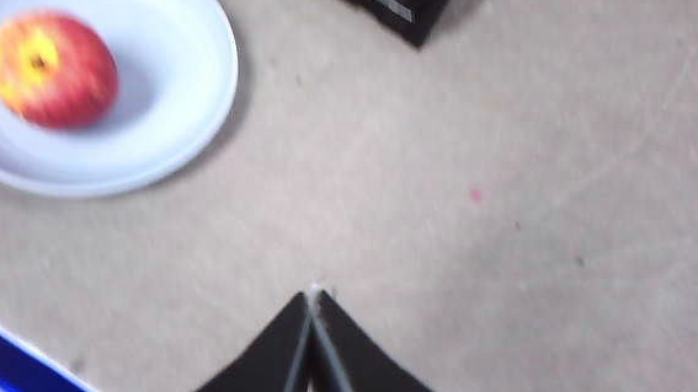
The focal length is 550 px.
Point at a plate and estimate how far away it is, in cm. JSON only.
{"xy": [165, 31], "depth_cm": 41.5}
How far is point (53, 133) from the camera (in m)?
0.375
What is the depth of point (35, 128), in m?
0.374
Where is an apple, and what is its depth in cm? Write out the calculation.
Location: (51, 68)
Opposite edges: (52, 11), (52, 127)
Apparent size = 127 − 11 = 116 px
Real size ≈ 6.9 cm
Distance from the camera = focal length × real size / apparent size = 550 × 6.9 / 116 = 32.7 cm
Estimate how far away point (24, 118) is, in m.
0.337
